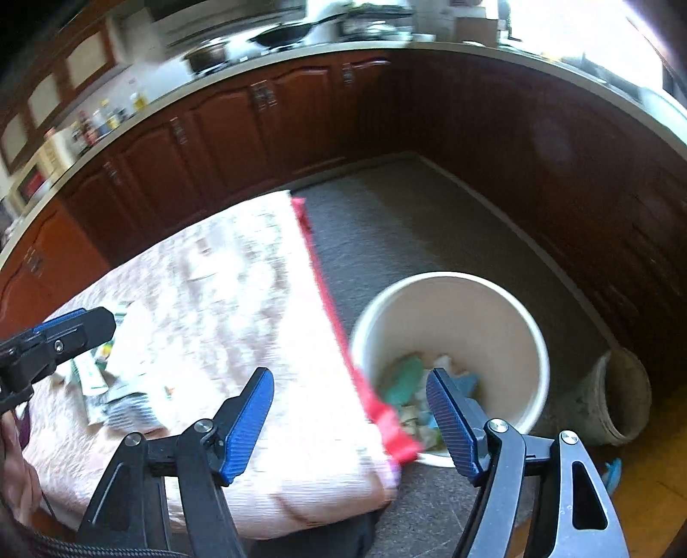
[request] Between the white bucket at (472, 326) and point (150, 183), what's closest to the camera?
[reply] the white bucket at (472, 326)
